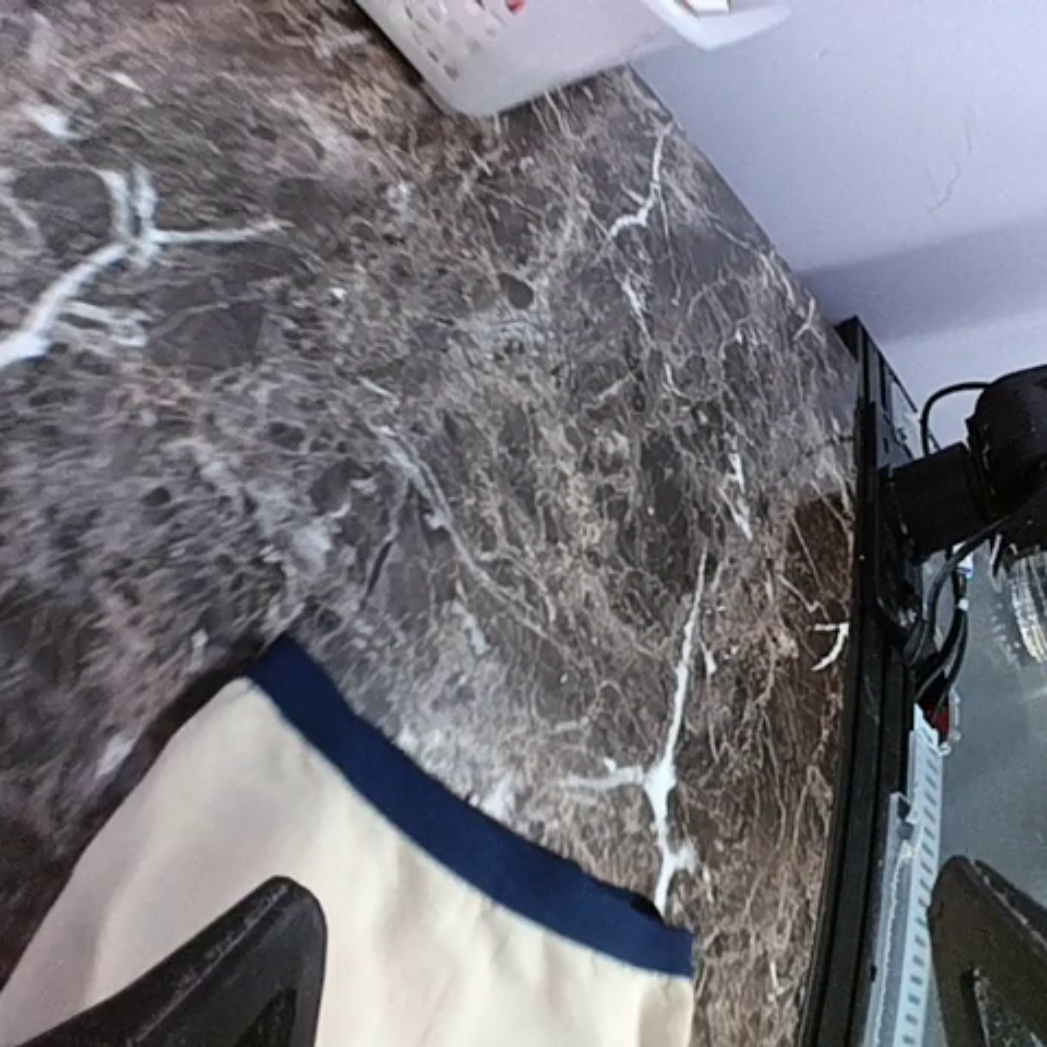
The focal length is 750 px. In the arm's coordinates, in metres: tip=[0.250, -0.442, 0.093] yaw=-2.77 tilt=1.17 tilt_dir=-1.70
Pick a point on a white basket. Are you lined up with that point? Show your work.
White basket: at (487, 55)
Where the gripper would land, going straight down: (354, 909)
Offset right in the image ≈ -0.023 m (measured in the arm's xy plane; from this camera angle, the point appears right of the landing spot)
Offset up in the image ≈ 0.268 m
Image right, in the arm's axes = (cos(yaw), sin(yaw)) = (cos(-2.77), sin(-2.77)) = (-0.932, -0.363)
Image up, in the arm's axes = (-sin(yaw), cos(yaw)) = (0.363, -0.932)
Move = offset right × image right + offset up × image up = -0.023 × (-0.932, -0.363) + 0.268 × (0.363, -0.932) = (0.119, -0.241) m
Target = tip + move = (0.250, -0.442) + (0.119, -0.241) = (0.369, -0.683) m
Length of the move = √(0.119² + (-0.241)²) = 0.269 m
Lined up (within 0.02 m)? 0.269 ≥ 0.02, so no
